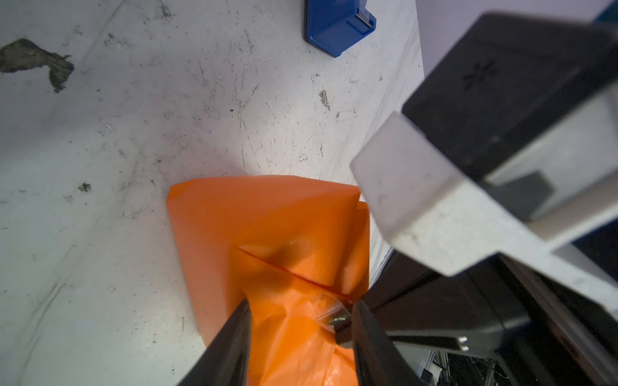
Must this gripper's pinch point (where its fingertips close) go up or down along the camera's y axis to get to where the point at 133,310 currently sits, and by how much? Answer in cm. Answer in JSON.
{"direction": "down", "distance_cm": 4.0}

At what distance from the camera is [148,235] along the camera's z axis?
0.18 m

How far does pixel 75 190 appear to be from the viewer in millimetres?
146

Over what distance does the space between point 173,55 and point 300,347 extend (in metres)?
0.22

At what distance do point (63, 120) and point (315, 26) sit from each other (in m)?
0.24

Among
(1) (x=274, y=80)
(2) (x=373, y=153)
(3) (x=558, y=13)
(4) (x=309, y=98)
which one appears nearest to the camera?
(2) (x=373, y=153)

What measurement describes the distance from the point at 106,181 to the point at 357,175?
18.3 centimetres

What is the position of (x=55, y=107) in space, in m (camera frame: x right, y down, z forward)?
(-0.157, -0.049, 0.137)

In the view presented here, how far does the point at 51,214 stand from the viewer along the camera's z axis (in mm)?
140

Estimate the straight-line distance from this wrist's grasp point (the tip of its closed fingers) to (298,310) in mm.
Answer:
18

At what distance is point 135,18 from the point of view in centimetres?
15.9

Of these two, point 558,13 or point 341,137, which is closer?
point 341,137

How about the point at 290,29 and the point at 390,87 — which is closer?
the point at 290,29

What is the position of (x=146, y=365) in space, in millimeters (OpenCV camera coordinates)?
(-133, 139, 184)

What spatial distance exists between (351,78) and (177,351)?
37.3cm

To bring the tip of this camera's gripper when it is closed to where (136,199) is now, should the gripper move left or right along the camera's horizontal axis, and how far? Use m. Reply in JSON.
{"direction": "left", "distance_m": 0.129}

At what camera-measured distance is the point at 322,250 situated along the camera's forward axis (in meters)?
0.12

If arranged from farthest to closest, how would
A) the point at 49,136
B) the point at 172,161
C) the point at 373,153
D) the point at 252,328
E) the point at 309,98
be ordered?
the point at 309,98 → the point at 172,161 → the point at 49,136 → the point at 252,328 → the point at 373,153

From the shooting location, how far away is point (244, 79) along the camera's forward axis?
218 mm

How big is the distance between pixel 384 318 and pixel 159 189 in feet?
0.60

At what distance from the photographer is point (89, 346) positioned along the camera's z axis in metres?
0.16

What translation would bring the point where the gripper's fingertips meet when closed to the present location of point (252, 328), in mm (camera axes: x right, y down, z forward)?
(-22, 7, 3)

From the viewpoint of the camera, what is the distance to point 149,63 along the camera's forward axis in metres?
0.17

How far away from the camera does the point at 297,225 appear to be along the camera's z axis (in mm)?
108

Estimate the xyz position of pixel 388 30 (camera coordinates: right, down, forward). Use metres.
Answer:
(0.149, -0.265, 0.385)

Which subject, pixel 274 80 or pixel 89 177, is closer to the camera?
pixel 89 177

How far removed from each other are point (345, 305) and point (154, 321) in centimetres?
16.6
